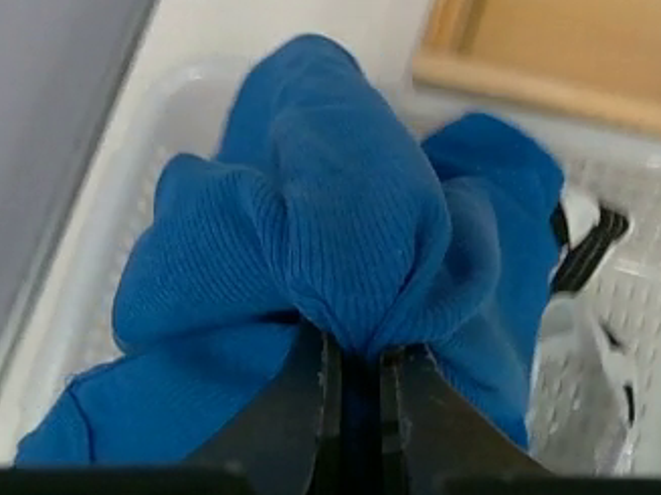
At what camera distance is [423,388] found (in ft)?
0.330

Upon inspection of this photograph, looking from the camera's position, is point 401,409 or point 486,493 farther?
point 401,409

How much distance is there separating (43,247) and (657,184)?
42.3cm

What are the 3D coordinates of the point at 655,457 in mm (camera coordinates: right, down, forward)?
(179, 116, 425)

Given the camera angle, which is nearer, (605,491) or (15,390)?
(605,491)

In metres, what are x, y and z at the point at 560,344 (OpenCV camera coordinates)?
(0.122, 0.051, 0.412)

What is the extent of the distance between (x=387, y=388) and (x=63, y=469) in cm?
6.9

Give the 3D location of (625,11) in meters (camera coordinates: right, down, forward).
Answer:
(0.191, -0.153, 0.492)

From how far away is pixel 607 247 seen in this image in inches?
16.23

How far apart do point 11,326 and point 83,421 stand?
0.440 meters

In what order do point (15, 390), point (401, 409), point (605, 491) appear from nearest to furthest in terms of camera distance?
1. point (605, 491)
2. point (401, 409)
3. point (15, 390)

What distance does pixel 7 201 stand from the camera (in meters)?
0.552

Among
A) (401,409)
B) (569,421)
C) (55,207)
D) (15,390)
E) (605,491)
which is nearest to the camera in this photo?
(605,491)

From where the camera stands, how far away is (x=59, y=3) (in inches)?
21.45

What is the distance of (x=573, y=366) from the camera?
0.409m

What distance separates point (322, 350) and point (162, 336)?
0.061m

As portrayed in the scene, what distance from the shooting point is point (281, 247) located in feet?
0.464

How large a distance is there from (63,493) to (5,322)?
587 millimetres

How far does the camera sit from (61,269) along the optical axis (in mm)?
525

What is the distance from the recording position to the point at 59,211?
58.8 cm

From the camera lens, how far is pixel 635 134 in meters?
0.374

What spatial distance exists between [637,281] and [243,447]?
0.414 m

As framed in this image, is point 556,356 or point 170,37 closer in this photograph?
point 556,356
